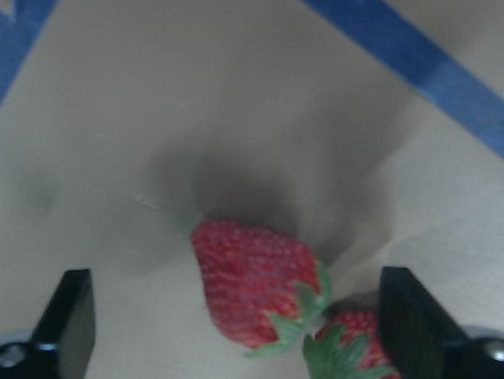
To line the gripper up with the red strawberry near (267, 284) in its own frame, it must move 0.6 inches up.
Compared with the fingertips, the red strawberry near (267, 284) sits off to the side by 0.2 inches to the right.
